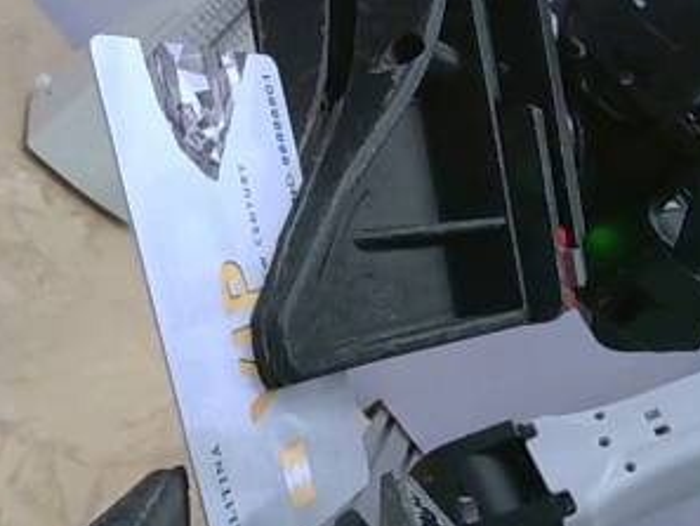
The actual distance between the surface at (67, 97) and the surface at (185, 336) is close to 50.7 cm.
The surface at (185, 336) sits 13.7 cm from the camera.
Out of the surface at (493, 487) and the surface at (679, 517), closest to the camera is the surface at (493, 487).
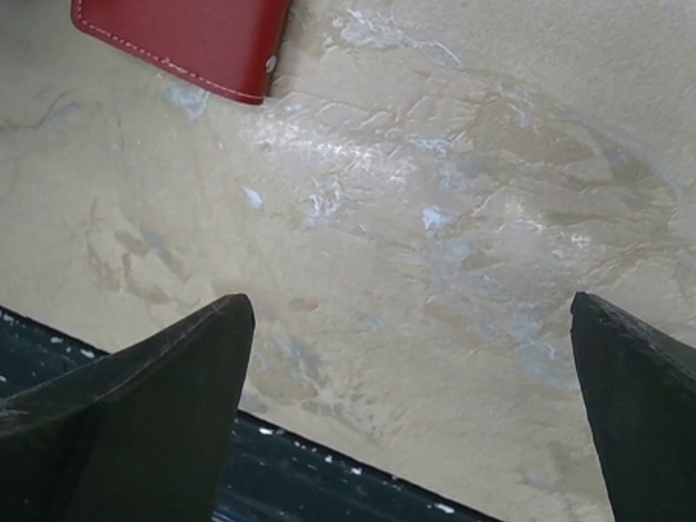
The actual distance between the surface at (107, 256) and the surface at (14, 173) is close to 6.1 cm.
The surface at (107, 256) sits 29.9 cm from the camera.
Out of the surface at (179, 196) and the surface at (504, 173), closest to the camera is the surface at (504, 173).
